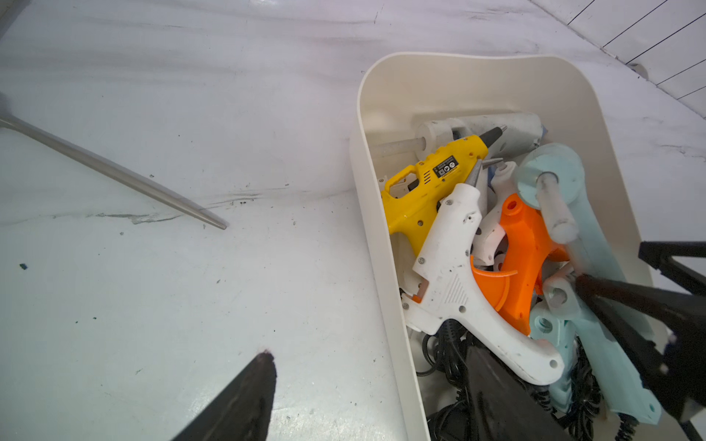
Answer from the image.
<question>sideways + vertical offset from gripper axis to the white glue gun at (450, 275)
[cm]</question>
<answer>right: 6.0 centimeters / down: 2.0 centimeters</answer>
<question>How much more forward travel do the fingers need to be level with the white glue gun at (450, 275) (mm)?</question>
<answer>74 millimeters</answer>
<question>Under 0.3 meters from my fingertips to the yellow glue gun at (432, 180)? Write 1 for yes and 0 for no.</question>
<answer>1</answer>
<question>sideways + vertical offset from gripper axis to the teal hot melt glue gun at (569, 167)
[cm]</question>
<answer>right: 13.8 centimeters / up: 4.3 centimeters</answer>
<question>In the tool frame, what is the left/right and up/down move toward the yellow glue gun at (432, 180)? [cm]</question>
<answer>right: 5.4 centimeters / up: 2.7 centimeters</answer>
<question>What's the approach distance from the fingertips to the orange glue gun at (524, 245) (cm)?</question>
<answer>9.6 centimeters</answer>
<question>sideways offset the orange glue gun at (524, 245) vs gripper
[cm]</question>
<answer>right: 12.0 centimeters</answer>
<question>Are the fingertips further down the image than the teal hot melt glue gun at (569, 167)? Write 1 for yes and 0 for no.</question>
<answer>1</answer>
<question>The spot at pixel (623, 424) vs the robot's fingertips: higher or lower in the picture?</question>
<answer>lower</answer>
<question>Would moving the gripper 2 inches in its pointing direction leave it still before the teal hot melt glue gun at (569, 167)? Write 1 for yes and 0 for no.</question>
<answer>1</answer>
